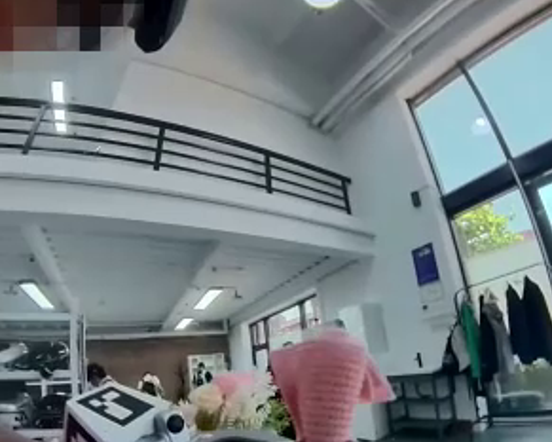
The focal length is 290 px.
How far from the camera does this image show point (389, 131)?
12.608ft

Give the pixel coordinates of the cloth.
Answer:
(327,382)

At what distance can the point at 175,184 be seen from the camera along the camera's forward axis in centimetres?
268.1

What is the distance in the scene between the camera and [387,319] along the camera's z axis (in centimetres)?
323.4

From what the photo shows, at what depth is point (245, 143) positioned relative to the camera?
11.882 feet

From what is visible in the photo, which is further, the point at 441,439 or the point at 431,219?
the point at 431,219

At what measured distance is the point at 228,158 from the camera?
11.586ft

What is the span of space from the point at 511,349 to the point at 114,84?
5419 mm

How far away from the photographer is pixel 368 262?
12.189 feet

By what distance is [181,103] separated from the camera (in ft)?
12.397

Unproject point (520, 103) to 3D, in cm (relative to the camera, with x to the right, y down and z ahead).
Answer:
(265.4, -152.9, 258.3)

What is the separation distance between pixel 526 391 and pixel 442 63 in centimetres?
411.8

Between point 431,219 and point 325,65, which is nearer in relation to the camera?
point 431,219

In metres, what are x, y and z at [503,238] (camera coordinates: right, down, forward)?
(2.345, 0.058, 2.443)

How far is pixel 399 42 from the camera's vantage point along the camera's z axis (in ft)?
11.256

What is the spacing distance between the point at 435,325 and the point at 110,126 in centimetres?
418.1

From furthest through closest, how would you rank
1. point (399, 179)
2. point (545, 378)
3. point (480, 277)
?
point (399, 179) → point (480, 277) → point (545, 378)

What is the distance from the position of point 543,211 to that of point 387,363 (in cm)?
249.2
